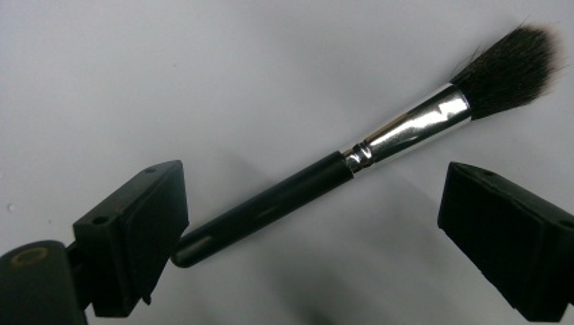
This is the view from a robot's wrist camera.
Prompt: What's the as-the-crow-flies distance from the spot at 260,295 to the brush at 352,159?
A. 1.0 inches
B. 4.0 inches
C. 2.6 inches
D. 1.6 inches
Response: C

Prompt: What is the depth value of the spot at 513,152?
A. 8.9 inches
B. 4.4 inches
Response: B

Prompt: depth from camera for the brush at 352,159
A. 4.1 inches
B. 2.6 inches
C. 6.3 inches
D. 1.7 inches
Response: A

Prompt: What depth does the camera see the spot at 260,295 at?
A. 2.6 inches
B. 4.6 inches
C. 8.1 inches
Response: B

